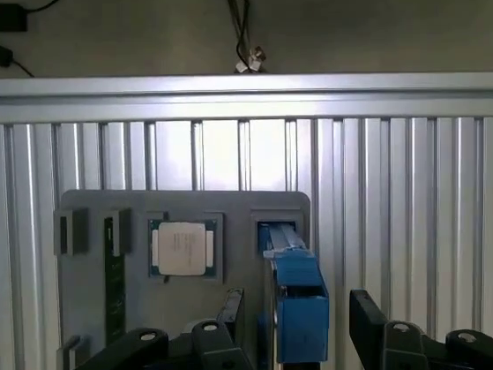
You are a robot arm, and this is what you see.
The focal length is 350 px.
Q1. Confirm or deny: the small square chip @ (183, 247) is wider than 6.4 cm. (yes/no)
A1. No

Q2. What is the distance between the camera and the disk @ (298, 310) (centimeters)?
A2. Roughly 13.3 cm

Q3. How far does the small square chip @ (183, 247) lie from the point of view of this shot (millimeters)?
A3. Roughly 271 mm

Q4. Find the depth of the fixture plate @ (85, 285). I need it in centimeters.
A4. Roughly 28.6 cm

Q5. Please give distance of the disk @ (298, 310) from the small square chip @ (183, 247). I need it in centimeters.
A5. Roughly 15.9 cm

